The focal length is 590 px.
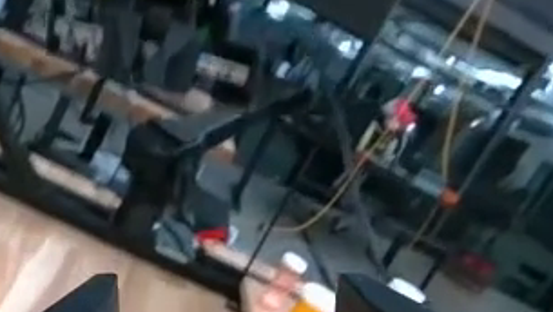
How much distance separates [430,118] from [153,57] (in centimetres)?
398.3

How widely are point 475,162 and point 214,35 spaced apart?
410.8cm

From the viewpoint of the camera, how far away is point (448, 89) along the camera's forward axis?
14.107ft

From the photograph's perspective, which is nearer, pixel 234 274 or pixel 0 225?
pixel 0 225

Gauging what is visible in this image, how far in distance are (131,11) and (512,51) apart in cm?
421.5

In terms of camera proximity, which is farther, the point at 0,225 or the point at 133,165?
the point at 133,165

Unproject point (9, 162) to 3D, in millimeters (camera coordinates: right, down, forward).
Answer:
(-319, 6, 674)

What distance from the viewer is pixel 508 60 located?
4.322m

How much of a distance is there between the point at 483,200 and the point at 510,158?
337 mm

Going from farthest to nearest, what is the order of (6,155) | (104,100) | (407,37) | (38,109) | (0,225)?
(407,37) > (38,109) > (104,100) > (6,155) > (0,225)

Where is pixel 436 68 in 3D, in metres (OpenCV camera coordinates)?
(1.061, -0.587, 4.276)

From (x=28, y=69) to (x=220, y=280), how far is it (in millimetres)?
1266

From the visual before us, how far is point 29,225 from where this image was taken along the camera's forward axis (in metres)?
0.632

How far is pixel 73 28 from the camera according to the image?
19.83 inches

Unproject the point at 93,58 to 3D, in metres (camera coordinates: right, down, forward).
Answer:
(-0.158, -0.084, 0.502)

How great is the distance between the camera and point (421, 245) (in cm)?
441.2

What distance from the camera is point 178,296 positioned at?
2.166 feet

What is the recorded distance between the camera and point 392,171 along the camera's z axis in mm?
4291

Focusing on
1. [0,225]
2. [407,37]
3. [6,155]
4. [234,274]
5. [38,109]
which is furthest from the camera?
[407,37]

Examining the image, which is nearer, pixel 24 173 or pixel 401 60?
pixel 24 173

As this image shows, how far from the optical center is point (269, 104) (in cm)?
83.9

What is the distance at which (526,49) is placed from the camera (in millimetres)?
4321

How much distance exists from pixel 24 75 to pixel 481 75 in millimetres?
3371
